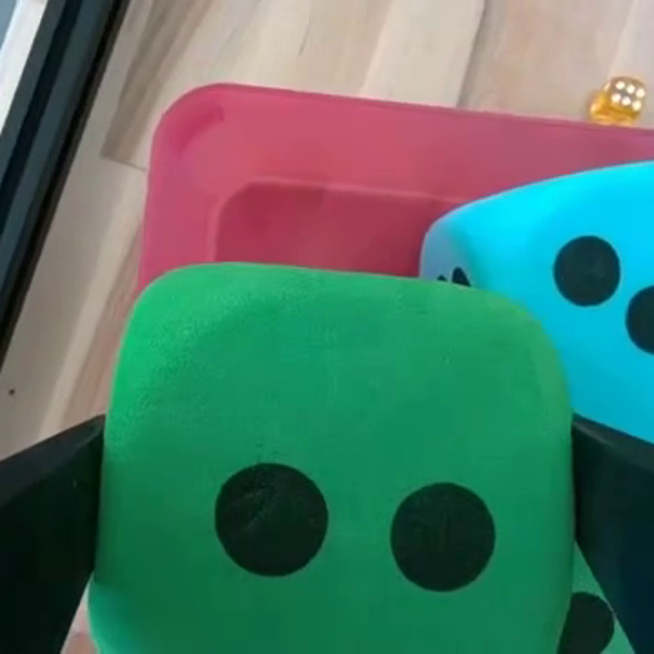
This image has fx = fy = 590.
The distance from the fingertips to the die at (x=640, y=251) is 3.6 inches.
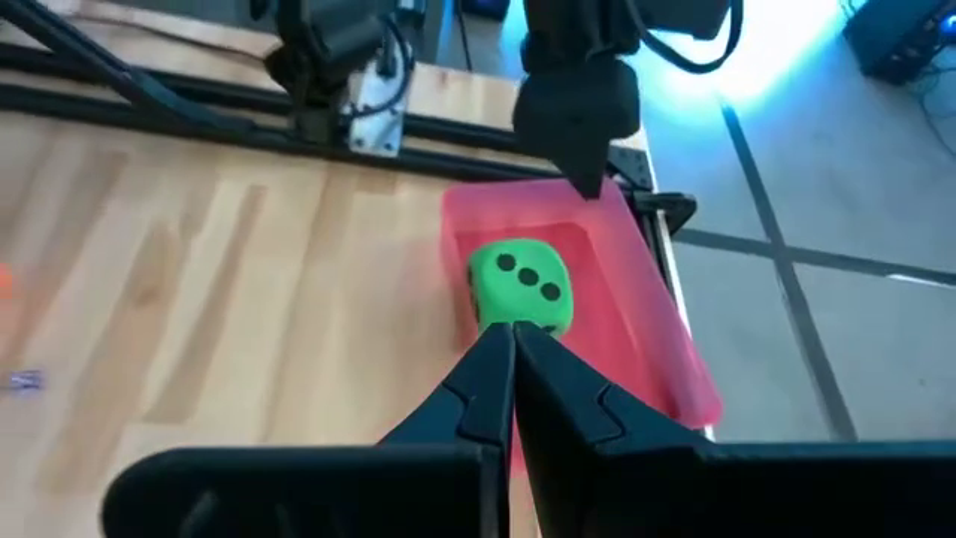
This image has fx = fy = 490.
The distance from the fingertips to the pink tray at (x=629, y=336) is 16.0 inches.
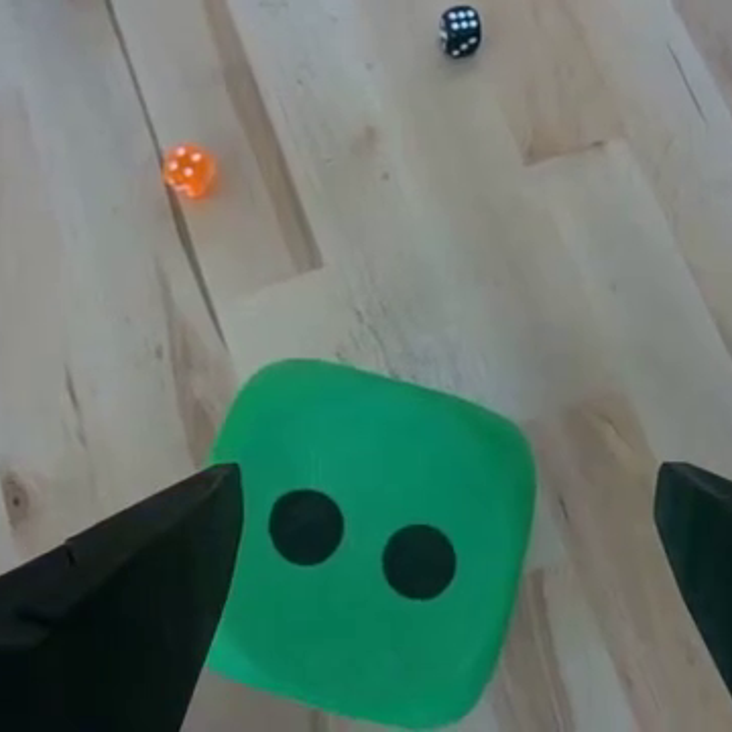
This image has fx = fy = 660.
The distance from the fingertips to the orange die at (x=188, y=163) is 7.1 inches.
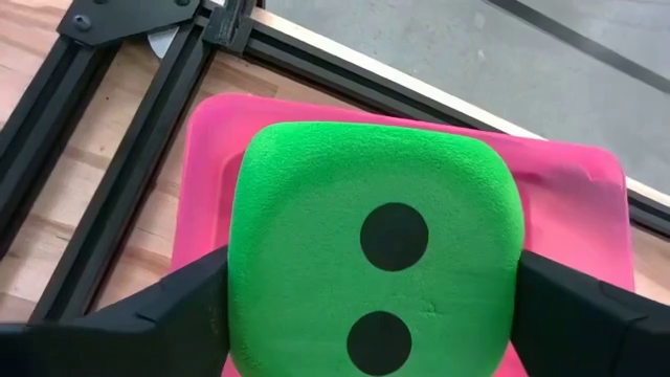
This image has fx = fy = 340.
The distance from the fingertips to the translucent pink plastic tray at (x=568, y=176) is 7.7 inches.
